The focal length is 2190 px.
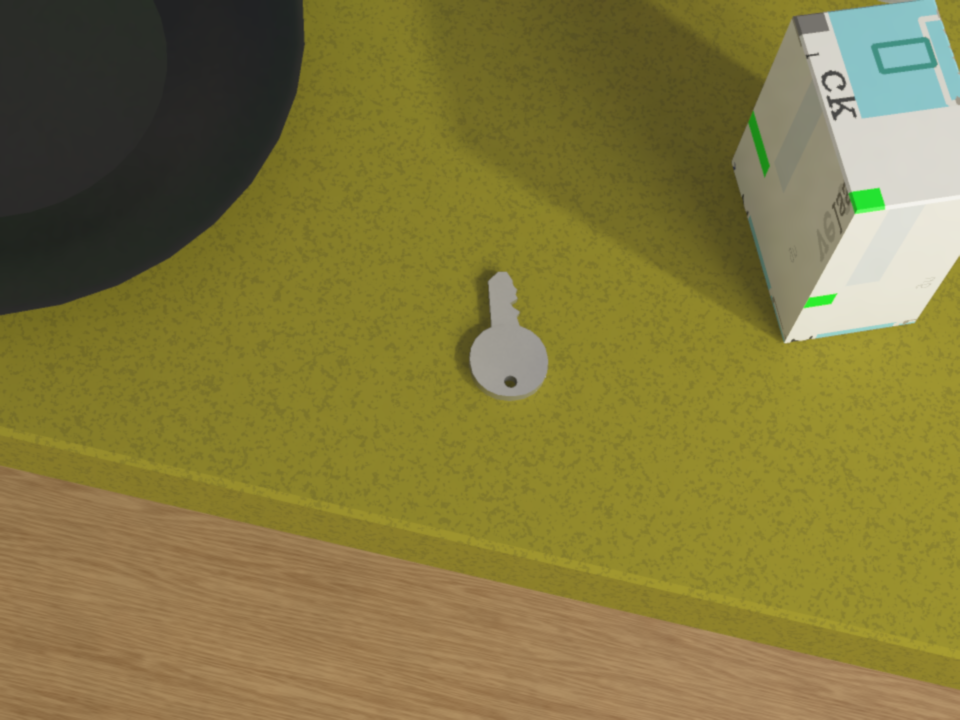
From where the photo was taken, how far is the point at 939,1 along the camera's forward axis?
0.734m

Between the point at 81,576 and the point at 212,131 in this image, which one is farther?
the point at 81,576

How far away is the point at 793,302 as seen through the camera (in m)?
0.660

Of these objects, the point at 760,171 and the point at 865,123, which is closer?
the point at 865,123

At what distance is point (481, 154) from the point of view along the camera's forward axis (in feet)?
2.271

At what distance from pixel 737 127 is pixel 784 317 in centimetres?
7.2

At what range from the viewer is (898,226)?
0.612m

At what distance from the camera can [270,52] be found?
0.676 m

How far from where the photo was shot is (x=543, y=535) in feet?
2.106

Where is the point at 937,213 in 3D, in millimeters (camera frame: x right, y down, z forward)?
(127, -41, 609)

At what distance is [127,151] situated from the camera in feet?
2.215

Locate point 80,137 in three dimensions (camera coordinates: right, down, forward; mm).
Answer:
(-123, -69, 675)

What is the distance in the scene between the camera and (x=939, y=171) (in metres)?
0.605

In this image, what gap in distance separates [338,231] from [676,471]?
0.418ft

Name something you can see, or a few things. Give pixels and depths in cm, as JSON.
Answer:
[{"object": "box", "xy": [855, 169], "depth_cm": 60.3}]

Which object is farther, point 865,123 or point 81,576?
point 81,576

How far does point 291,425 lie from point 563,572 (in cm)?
9.1

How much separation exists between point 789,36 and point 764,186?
0.058m
